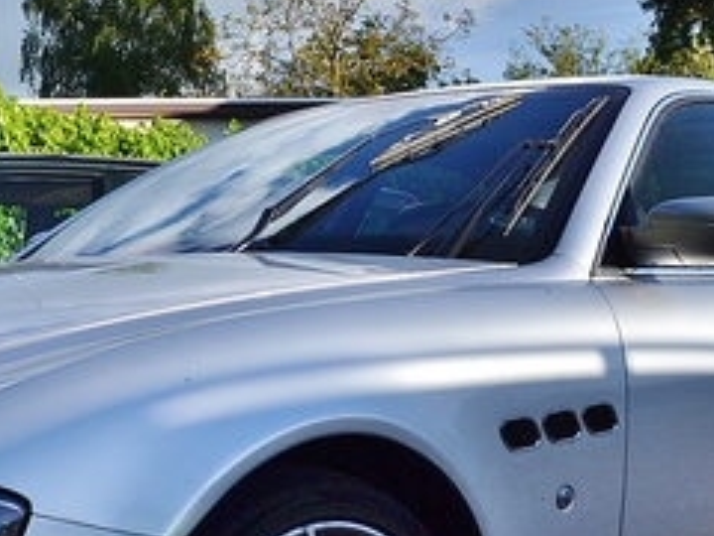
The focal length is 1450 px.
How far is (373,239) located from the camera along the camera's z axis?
3.03 metres

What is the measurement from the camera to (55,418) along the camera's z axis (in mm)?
1930

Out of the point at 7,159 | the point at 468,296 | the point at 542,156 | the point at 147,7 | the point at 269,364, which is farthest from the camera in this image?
the point at 147,7

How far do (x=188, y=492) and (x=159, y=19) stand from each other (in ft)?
170

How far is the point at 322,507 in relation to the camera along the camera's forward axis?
2170mm

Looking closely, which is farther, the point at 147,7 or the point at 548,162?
the point at 147,7

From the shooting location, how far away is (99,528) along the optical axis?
1.85 metres

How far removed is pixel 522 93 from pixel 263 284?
3.52 feet

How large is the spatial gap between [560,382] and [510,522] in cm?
29

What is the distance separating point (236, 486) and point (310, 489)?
130 millimetres

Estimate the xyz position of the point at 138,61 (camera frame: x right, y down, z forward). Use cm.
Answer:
(-783, -737, 5232)

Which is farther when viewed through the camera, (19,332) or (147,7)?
(147,7)

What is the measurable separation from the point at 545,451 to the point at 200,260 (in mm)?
862

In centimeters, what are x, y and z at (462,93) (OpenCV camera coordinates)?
(25, -41, 359)

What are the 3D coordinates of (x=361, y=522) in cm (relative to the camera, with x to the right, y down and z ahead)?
(1, 39, 223)

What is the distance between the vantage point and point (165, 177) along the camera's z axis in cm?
385

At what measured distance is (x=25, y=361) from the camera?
2109 millimetres

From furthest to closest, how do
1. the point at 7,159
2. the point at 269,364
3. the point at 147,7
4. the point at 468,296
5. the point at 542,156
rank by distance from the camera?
1. the point at 147,7
2. the point at 7,159
3. the point at 542,156
4. the point at 468,296
5. the point at 269,364

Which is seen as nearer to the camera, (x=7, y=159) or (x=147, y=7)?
(x=7, y=159)

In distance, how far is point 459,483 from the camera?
239cm

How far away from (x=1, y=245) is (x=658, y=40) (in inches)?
1969

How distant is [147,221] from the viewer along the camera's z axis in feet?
11.6

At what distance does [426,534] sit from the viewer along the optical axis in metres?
2.37
